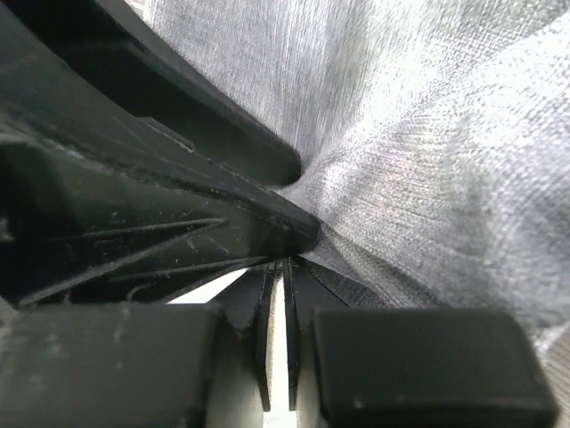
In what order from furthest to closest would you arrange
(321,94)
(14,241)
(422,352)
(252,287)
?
(321,94)
(252,287)
(14,241)
(422,352)

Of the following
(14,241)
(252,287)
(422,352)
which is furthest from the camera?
(252,287)

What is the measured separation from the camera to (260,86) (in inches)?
5.34

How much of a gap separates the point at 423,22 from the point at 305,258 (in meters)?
0.08

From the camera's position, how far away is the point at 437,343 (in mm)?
33

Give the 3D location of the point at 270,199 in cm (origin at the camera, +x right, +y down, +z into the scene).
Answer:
(-0.4, -0.4, 9.5)

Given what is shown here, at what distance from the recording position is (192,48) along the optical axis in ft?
0.49

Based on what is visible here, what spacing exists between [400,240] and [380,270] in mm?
11

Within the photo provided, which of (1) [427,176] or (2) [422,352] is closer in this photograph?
(2) [422,352]

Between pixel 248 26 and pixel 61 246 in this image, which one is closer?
pixel 61 246

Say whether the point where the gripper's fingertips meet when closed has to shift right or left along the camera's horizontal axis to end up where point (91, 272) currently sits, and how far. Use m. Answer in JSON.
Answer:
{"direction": "left", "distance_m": 0.042}

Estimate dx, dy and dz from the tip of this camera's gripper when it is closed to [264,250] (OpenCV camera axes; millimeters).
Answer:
(-4, -7, -42)

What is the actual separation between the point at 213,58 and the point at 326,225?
0.09 metres

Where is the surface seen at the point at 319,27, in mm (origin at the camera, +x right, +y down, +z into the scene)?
(11, -61, 114)

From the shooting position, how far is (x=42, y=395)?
30 millimetres

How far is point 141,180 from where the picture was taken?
7.0 cm

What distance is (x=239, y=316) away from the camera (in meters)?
0.07

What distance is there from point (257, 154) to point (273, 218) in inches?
1.40

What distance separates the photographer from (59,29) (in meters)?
0.08

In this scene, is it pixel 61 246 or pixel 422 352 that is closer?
pixel 422 352

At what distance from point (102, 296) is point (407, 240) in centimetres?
8.2

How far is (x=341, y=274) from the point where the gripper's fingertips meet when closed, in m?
0.05

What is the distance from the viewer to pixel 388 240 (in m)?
0.09

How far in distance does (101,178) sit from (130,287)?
4.0 centimetres

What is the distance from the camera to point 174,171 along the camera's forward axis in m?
0.07

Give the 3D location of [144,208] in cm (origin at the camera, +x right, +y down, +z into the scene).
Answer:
(-3.2, -0.1, 7.9)
